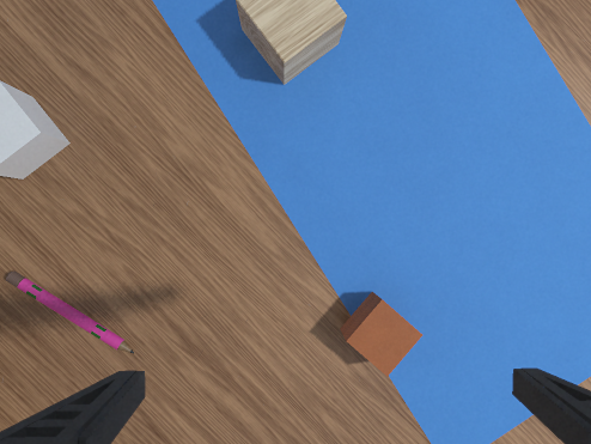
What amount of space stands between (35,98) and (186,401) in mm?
244

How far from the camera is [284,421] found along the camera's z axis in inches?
14.01

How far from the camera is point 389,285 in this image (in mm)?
357

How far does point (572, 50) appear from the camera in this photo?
36.1 cm

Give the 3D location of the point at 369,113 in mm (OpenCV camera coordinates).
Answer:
(55, -81, 357)

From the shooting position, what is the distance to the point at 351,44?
35.6 cm

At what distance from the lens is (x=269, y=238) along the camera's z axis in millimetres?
355

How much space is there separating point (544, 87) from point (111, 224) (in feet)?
1.11

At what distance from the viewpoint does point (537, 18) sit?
0.36 m

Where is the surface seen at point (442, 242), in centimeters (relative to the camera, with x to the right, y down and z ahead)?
(11.0, 1.5, 35.8)

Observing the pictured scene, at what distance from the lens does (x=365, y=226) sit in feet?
1.17

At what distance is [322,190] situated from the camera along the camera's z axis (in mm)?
356

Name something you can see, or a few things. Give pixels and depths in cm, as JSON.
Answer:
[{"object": "block", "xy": [379, 334], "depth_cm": 32.0}, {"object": "pen", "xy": [67, 311], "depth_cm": 34.4}, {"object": "cube", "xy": [291, 18], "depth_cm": 30.4}]
